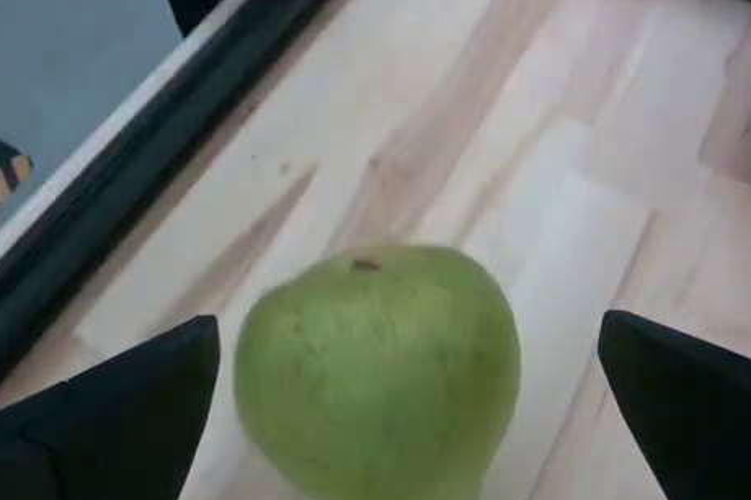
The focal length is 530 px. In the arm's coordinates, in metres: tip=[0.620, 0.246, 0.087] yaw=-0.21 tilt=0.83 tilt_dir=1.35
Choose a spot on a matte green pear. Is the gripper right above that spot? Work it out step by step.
Matte green pear: at (379, 347)
Going straight down, the gripper lands at: (407, 345)
Error right in the picture ≈ -0.006 m
Error up in the picture ≈ 0.000 m
Picture right, in the arm's axes = (cos(yaw), sin(yaw)) = (cos(-0.21), sin(-0.21)) = (0.978, -0.208)
Picture up, in the arm's axes = (-sin(yaw), cos(yaw)) = (0.208, 0.978)
Move = error right * picture right + error up * picture up = -0.006 * (0.978, -0.208) + 0.000 * (0.208, 0.978) = (-0.006, 0.001) m
Target = tip + move = (0.620, 0.246) + (-0.006, 0.001) = (0.614, 0.247) m
Distance to move = sqrt((-0.006)^2 + 0.001^2) = 0.006 m
Lined up (within 0.02 m)? 0.006 < 0.02, so yes
